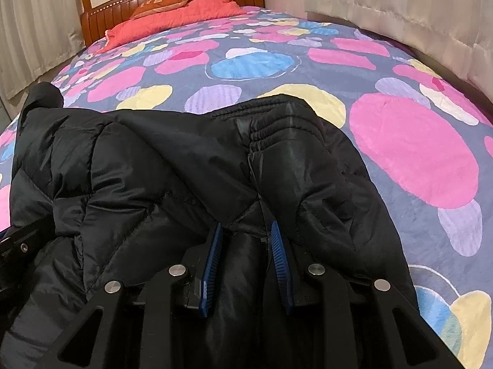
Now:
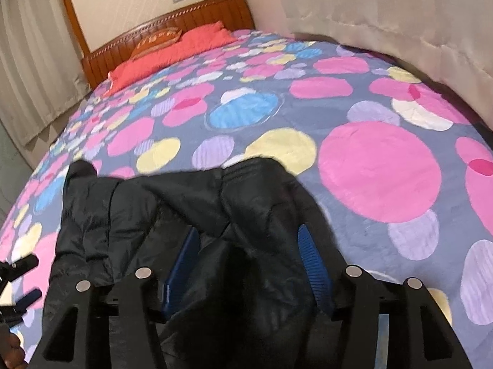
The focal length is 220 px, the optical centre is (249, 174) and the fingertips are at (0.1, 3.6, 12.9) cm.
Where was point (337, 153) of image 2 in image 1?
[370, 119]
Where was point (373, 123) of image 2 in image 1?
[405, 99]
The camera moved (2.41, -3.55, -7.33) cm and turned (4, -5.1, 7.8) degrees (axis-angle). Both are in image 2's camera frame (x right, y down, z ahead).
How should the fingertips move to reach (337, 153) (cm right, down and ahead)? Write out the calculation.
Match in image 1: (370, 119)
Lens distortion: too large to triangulate
Depth ≈ 26.6 cm
Right of the camera ≈ 11.3 cm
Down from the camera ≈ -2.7 cm
Offset = (right, down, depth) - fingertips = (11.3, -2.7, 26.6) - (0.1, 3.6, 12.9) = (11.2, -6.3, 13.7) cm
Would the fingertips close on that exact spot? no
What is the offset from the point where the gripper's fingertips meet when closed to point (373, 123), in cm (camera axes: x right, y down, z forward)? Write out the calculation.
Match in image 1: (405, 99)
Lens distortion: too large to triangulate
Depth ≈ 28.6 cm
Right of the camera ≈ 18.8 cm
Down from the camera ≈ -7.8 cm
Offset = (right, down, depth) - fingertips = (18.8, -7.8, 28.6) - (0.1, 3.6, 12.9) = (18.7, -11.4, 15.7) cm
Would the fingertips close on that exact spot? no
